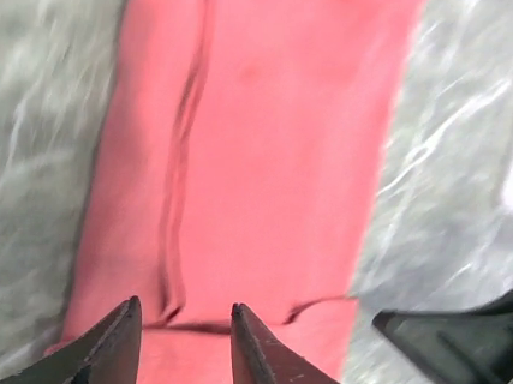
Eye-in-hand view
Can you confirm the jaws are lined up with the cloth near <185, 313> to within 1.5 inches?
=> Nope.
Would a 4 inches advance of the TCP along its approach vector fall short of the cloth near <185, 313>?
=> Nope.
